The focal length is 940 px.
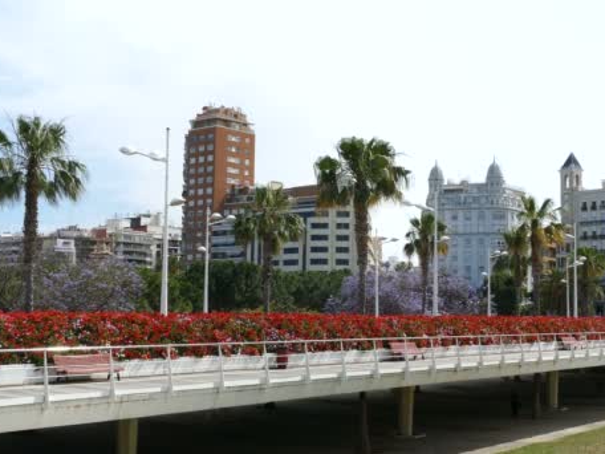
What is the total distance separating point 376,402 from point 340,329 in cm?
1595

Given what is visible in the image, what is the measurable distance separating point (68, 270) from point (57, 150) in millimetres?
39885

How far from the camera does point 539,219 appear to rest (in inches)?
2525

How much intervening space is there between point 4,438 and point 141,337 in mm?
10775

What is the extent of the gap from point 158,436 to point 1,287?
3828 cm

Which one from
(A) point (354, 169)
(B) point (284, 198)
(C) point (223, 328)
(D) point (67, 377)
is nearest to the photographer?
(D) point (67, 377)

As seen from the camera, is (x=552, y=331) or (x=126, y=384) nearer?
(x=126, y=384)

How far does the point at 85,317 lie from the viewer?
25.1 m

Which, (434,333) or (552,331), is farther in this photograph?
(552,331)

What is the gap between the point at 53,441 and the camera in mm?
33385

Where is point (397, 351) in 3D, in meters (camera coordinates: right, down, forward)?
(3.30, 4.32, 32.64)

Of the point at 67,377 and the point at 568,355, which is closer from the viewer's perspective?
the point at 67,377

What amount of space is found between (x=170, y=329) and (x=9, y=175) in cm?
1409

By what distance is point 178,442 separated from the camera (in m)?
34.0

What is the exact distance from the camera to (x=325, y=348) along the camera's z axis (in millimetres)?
32338

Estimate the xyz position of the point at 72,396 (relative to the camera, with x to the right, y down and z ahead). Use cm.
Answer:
(-454, 334, 1875)

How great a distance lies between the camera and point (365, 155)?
46.3m

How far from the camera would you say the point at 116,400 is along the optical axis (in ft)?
64.2

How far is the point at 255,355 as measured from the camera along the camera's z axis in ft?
94.7

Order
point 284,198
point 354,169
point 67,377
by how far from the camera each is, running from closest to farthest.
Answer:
point 67,377 → point 354,169 → point 284,198

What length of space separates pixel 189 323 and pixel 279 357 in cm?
294

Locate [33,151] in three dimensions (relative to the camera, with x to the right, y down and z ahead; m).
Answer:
(-10.51, -2.94, 37.27)

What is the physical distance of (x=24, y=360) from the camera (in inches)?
902
